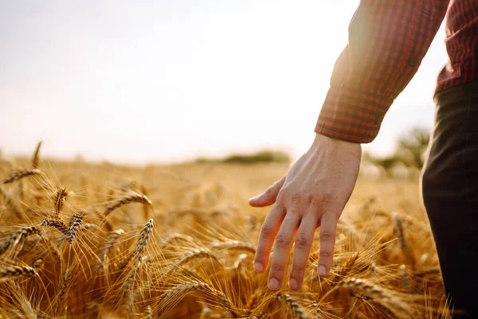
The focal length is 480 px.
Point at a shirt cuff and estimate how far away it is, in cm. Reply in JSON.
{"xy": [351, 115], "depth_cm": 63.1}
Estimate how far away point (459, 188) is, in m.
0.64
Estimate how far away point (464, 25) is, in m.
0.65
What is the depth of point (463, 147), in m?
0.64
